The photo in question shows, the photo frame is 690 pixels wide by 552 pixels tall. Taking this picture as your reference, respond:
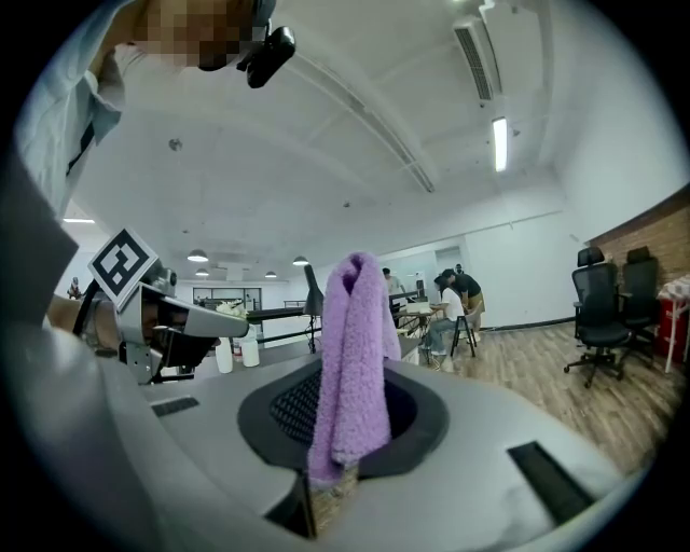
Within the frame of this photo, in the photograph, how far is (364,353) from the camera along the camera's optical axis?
0.211ft

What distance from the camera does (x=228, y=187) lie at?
2690 mm

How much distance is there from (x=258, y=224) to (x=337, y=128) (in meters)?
3.422

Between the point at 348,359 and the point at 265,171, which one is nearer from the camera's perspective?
the point at 348,359

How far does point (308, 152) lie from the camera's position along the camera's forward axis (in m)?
2.390

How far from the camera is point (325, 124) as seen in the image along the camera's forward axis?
1.869m

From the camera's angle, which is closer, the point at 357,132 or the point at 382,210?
the point at 357,132

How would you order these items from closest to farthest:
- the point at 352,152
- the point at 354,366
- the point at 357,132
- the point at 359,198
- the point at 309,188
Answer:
the point at 354,366, the point at 357,132, the point at 352,152, the point at 309,188, the point at 359,198

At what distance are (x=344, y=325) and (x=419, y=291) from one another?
386.9 centimetres

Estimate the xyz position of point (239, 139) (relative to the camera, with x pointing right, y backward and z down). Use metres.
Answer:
(-1.662, -1.810, -2.070)

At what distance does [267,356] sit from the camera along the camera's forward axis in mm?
870

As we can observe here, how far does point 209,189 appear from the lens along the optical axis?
2.502m

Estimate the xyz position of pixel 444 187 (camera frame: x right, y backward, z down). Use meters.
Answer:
(2.235, -3.147, -1.979)

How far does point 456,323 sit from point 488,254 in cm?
183.2

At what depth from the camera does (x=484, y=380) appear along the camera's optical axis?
1.229 metres

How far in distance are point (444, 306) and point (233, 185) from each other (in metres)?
4.482

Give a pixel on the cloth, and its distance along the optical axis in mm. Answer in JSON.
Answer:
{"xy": [352, 356], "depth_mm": 64}

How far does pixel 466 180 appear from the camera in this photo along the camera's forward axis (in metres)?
2.808
